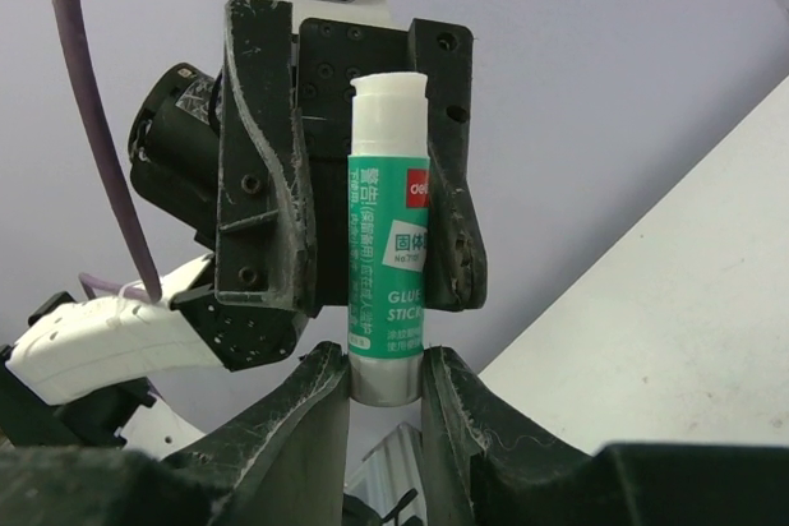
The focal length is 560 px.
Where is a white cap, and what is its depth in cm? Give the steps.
Pixel: (391, 93)
Endpoints: (389, 73), (389, 155)
Span in the image = 155 - 73 = 82 px
Actual span ≈ 1.7 cm
Depth = focal length * actual span / span in the image = 560 * 1.7 / 82 = 11.6 cm
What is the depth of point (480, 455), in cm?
7.3
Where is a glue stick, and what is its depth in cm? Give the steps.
Pixel: (387, 161)
Endpoints: (388, 73), (388, 406)
Span in the image = 406 - 73 = 333 px
Actual span ≈ 7.6 cm
Depth = focal length * actual span / span in the image = 560 * 7.6 / 333 = 12.8 cm
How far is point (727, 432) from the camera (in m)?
0.438
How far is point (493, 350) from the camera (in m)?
0.806
